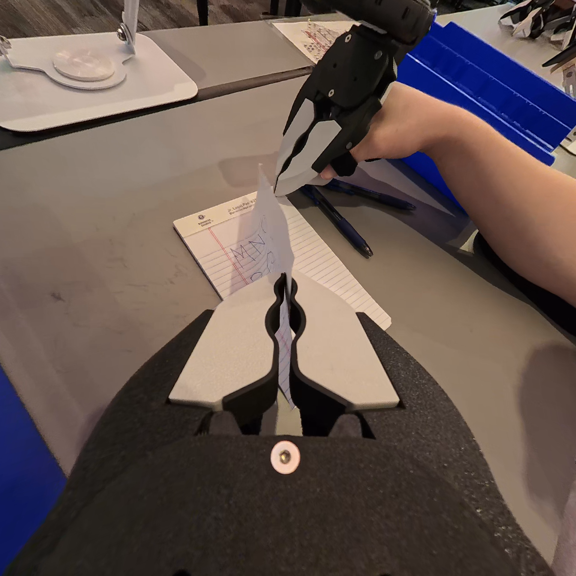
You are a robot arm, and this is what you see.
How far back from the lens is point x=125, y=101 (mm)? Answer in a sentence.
Point x=125, y=101 has a depth from the camera of 293 mm.

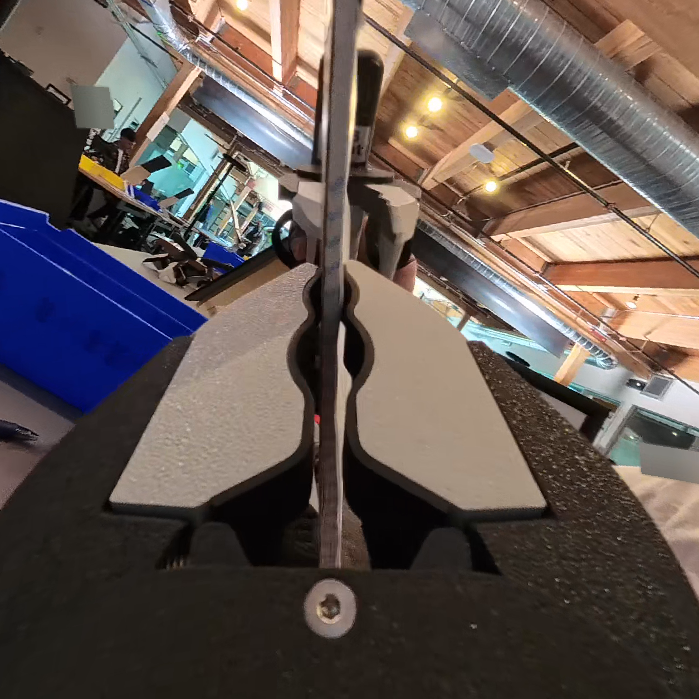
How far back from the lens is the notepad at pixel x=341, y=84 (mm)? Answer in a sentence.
The notepad at pixel x=341, y=84 has a depth from the camera of 91 mm.

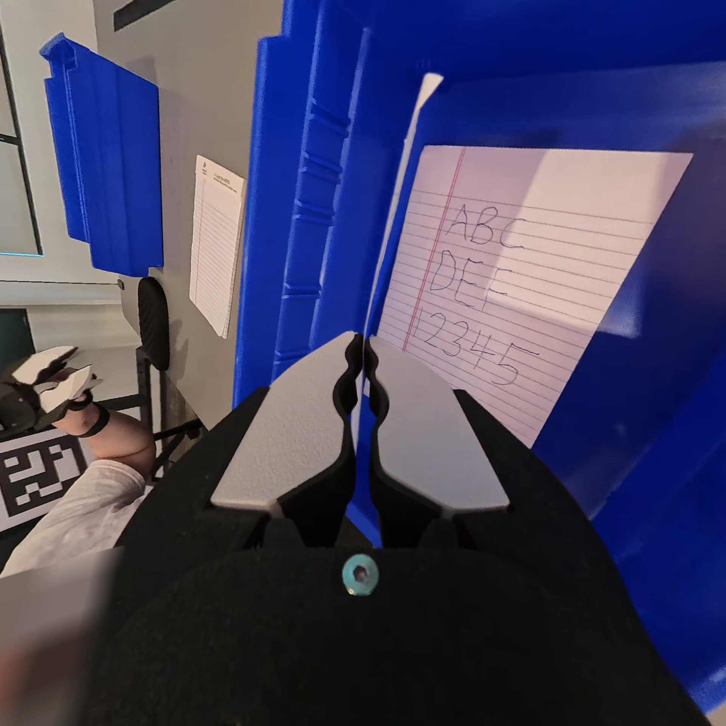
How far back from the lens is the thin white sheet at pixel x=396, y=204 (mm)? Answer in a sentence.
The thin white sheet at pixel x=396, y=204 has a depth from the camera of 208 mm.

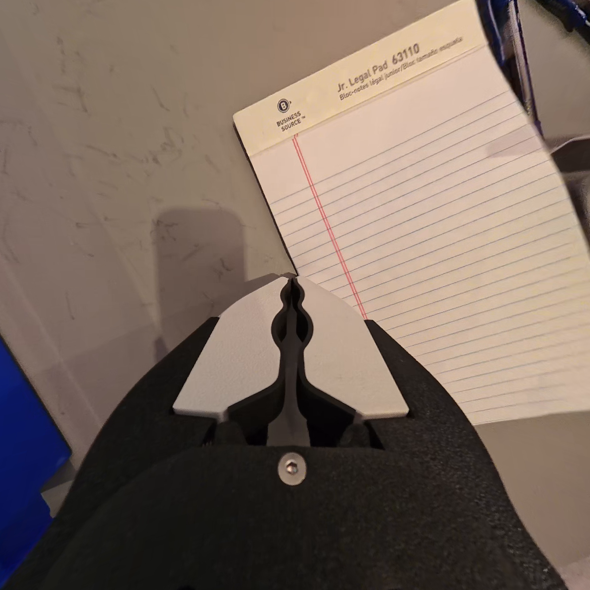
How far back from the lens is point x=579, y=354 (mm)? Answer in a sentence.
Point x=579, y=354 has a depth from the camera of 164 mm.

